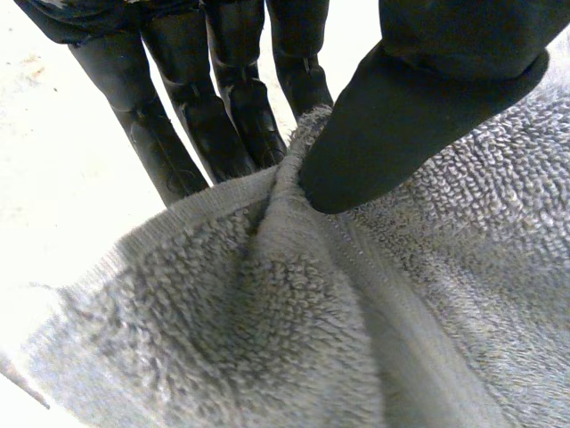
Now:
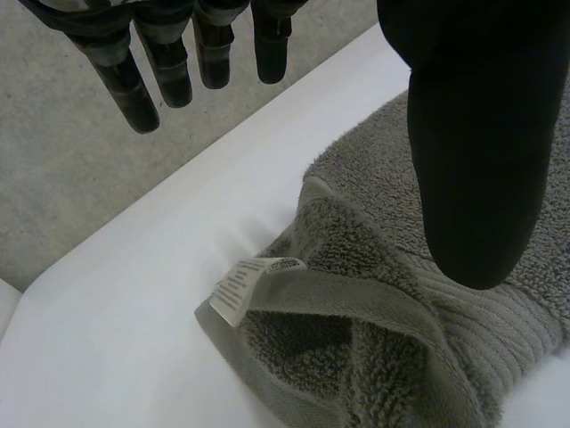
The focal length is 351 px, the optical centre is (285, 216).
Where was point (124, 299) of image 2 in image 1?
out of view
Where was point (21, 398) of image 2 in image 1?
out of view
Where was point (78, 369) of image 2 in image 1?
out of view
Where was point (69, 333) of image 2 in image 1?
out of view
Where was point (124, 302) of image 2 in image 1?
out of view
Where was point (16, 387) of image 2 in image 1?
out of view
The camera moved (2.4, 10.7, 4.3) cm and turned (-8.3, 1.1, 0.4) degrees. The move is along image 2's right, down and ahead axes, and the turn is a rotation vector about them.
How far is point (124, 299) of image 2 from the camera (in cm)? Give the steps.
Match in image 1: out of view, so can't triangulate
Estimated depth ≈ 39.0 cm
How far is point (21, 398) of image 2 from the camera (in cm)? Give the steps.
Match in image 1: out of view, so can't triangulate
Estimated depth ≈ 34.2 cm
